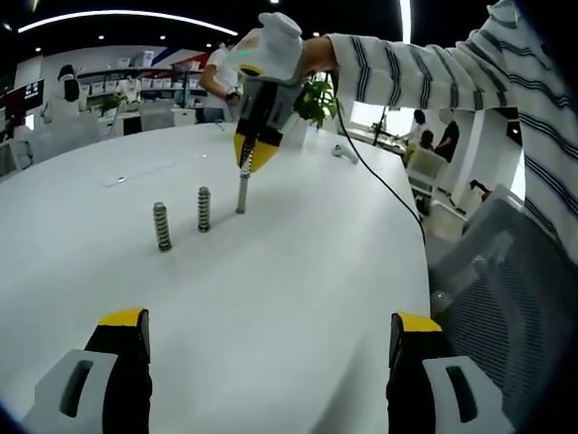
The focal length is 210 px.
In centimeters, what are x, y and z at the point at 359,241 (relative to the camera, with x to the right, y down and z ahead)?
(10.8, 3.8, 30.8)

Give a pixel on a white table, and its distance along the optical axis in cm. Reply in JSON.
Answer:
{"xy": [289, 260], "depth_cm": 24.4}

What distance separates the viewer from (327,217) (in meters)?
0.357

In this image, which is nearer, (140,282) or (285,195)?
(140,282)

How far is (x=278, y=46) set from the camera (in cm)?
15.7

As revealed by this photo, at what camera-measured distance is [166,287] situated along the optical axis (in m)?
0.170

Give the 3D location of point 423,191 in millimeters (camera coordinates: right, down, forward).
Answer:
(1662, -316, 2188)

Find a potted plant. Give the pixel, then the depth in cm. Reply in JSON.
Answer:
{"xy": [316, 99], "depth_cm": 72.0}

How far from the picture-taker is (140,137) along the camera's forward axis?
2.289ft

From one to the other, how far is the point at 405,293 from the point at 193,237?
27.9cm

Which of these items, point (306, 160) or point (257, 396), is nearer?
point (257, 396)

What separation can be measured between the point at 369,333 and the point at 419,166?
7.961 ft

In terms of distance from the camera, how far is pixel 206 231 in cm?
25.8

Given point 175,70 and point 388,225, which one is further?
point 175,70

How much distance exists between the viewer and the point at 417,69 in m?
0.192

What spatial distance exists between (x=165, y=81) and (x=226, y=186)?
5.806 meters

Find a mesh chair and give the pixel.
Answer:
(502, 299)

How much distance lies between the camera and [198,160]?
1.658 feet

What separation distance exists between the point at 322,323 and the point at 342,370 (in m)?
0.050

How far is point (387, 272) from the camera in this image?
256 millimetres
